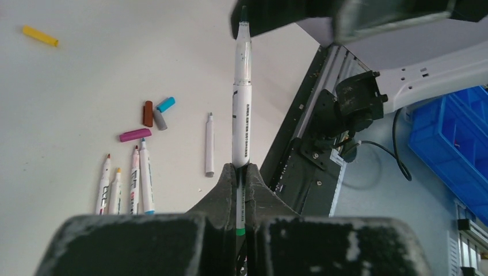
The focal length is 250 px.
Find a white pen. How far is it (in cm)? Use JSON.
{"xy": [243, 88], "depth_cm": 12.0}
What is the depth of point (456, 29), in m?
0.57
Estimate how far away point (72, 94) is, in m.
0.34
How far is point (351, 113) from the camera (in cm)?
42.3
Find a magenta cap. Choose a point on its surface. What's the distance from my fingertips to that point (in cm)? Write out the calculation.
Where the fingertips would meet: pixel (242, 168), depth ≈ 14.9 cm
Magenta cap: pixel (136, 134), depth ≈ 35.1 cm
Ahead = object depth - fingertip depth = 35.1 - 14.9 = 20.2 cm
Right of the fingertips ≈ -15.3 cm
Down from the fingertips ≈ -2.4 cm
Straight-line distance = √(ahead² + right² + down²) = √(20.2² + (-15.3)² + (-2.4)²) = 25.5 cm
